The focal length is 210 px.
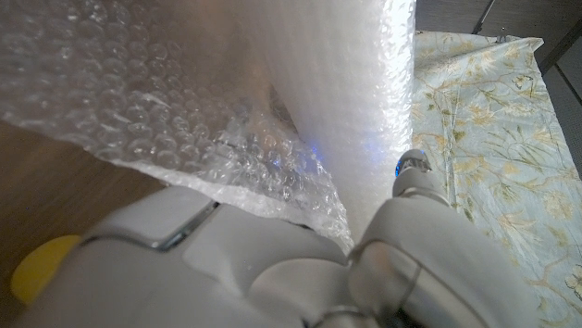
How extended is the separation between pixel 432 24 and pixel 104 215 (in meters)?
2.38

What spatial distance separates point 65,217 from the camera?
158mm

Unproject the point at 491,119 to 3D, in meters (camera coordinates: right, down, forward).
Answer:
(0.699, -0.140, 0.708)

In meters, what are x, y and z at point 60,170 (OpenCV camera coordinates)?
(-0.164, 0.004, 0.150)

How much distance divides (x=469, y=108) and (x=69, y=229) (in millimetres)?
1028

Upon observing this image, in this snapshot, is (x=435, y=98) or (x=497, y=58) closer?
(x=435, y=98)

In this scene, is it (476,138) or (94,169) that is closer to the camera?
(94,169)

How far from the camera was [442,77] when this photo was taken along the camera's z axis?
2.674 feet

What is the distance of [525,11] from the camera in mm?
1637

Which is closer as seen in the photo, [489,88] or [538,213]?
[538,213]

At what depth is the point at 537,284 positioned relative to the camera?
1.507 ft

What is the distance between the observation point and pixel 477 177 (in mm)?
601

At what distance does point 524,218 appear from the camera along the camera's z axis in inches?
21.08

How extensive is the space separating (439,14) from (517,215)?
6.273 feet

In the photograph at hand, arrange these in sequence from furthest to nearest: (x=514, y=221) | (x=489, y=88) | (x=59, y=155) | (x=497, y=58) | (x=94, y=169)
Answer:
(x=497, y=58), (x=489, y=88), (x=514, y=221), (x=94, y=169), (x=59, y=155)

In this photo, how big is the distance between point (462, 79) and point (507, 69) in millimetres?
206

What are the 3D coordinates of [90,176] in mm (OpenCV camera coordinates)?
(-161, 10, 167)

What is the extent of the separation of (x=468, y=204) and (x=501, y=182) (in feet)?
0.42

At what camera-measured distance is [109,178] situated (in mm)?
181

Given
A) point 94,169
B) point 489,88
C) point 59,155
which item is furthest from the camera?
point 489,88

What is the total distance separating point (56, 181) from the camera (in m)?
0.15

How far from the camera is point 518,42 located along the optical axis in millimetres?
901

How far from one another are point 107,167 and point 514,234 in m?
0.83
